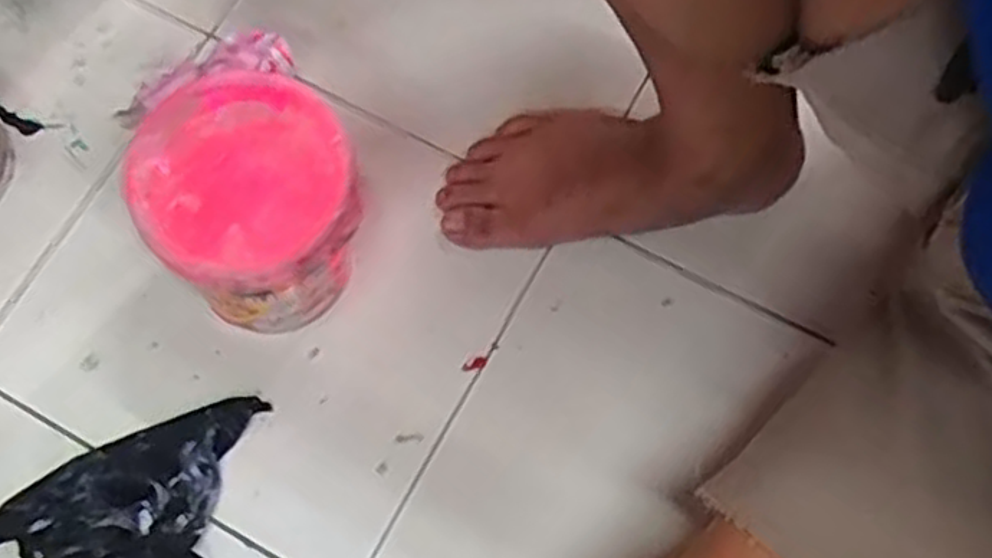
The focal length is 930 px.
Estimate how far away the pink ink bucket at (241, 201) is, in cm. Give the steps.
Edges: (248, 69), (249, 331)
Actual span ≈ 16.1 cm
Apparent span = sqrt((249 - 248)^2 + (331 - 69)^2) = 262 px
Distance from the camera = focal length * actual span / apparent span = 930 * 16.1 / 262 = 57.1 cm
